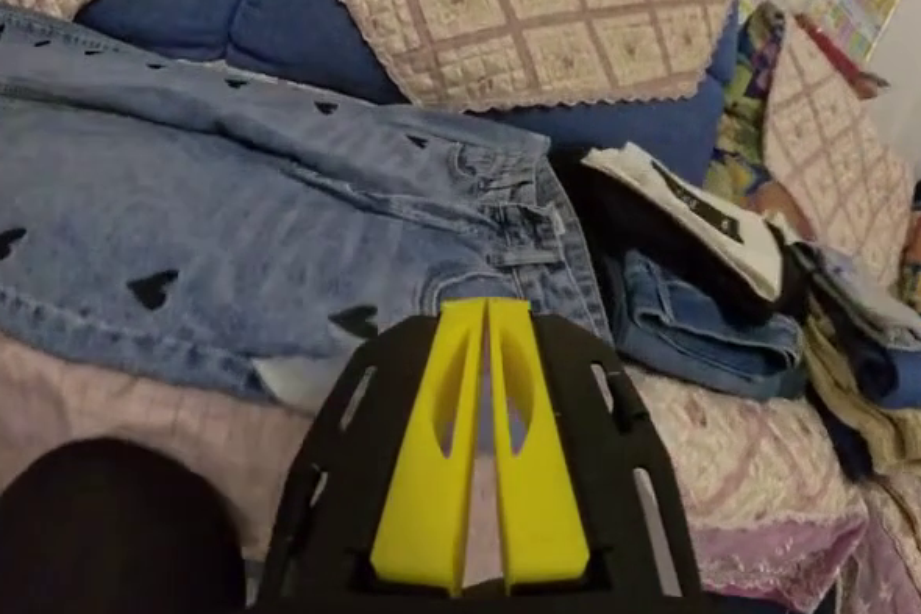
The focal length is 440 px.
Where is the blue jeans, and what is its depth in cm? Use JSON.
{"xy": [667, 325], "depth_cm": 54.7}
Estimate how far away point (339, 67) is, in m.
0.87
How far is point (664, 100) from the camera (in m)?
1.08
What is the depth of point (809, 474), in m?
0.63
